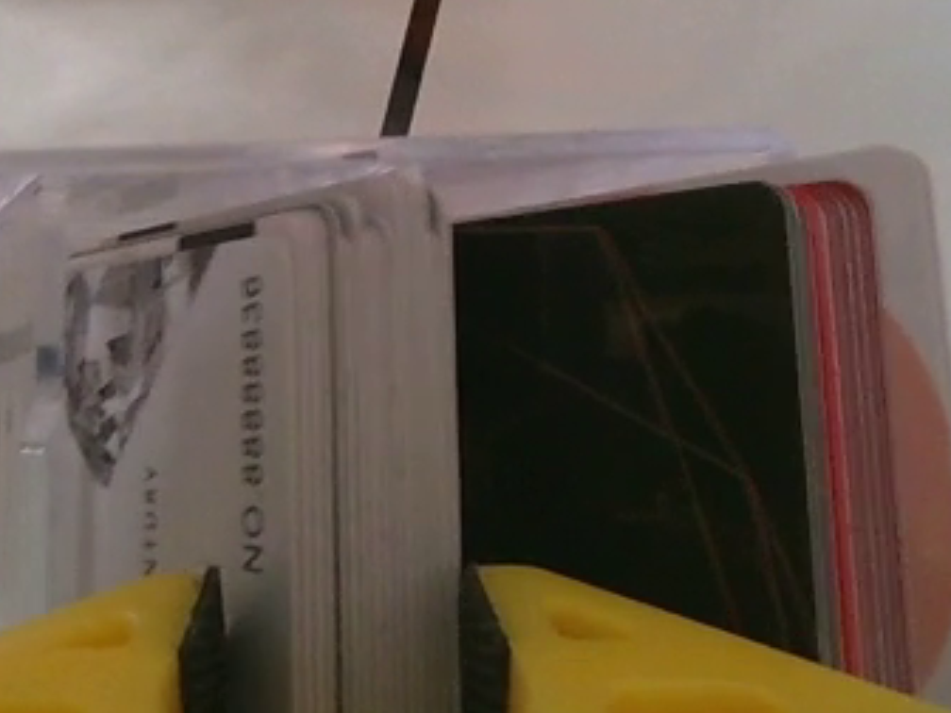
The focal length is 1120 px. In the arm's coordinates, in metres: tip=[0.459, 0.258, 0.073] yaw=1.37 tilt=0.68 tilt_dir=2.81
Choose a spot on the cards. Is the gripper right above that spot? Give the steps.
Cards: at (372, 377)
Where the gripper would land: (343, 630)
Offset right in the image: about 0.002 m
Offset up in the image: about 0.021 m
Image right, in the arm's axes = (cos(yaw), sin(yaw)) = (cos(1.37), sin(1.37)) = (0.199, 0.980)
Image up, in the arm's axes = (-sin(yaw), cos(yaw)) = (-0.980, 0.199)
Move = offset right * image right + offset up * image up = 0.002 * (0.199, 0.980) + 0.021 * (-0.980, 0.199) = (-0.020, 0.006) m
Target = tip + move = (0.459, 0.258) + (-0.020, 0.006) = (0.439, 0.264) m
Length of the move = sqrt((-0.020)^2 + 0.006^2) = 0.021 m
Lined up (within 0.02 m)? 0.021 >= 0.02, so no
